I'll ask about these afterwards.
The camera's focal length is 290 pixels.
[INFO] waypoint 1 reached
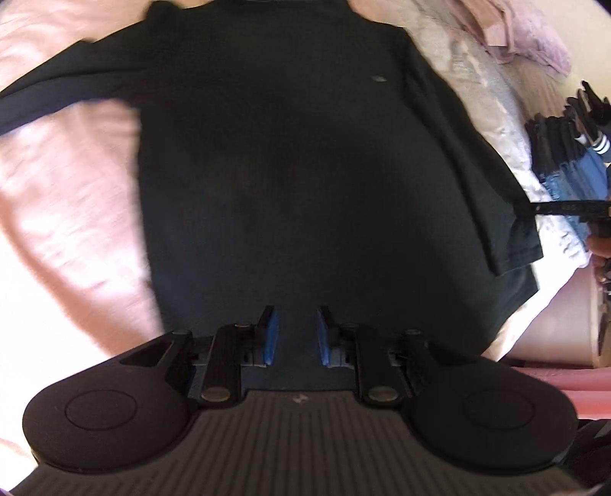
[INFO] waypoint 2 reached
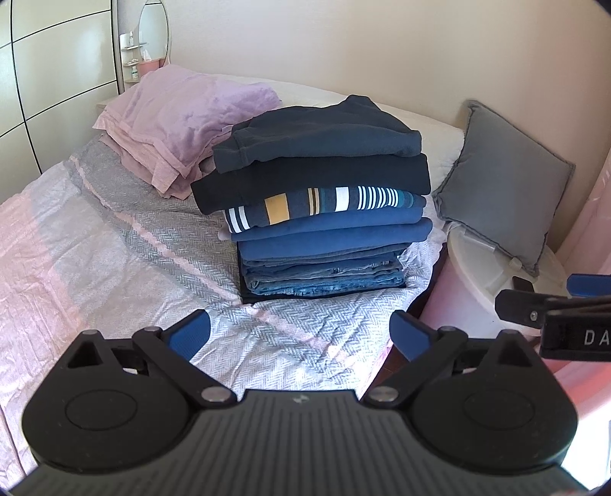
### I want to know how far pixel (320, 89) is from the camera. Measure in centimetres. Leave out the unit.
101.4

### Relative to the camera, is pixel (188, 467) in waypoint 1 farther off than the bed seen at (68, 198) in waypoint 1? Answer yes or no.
no

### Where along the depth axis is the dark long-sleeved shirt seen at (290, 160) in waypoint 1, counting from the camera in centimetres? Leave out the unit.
25.7

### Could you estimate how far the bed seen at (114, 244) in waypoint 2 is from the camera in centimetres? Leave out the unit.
63.6

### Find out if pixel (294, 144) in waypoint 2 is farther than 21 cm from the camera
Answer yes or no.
yes

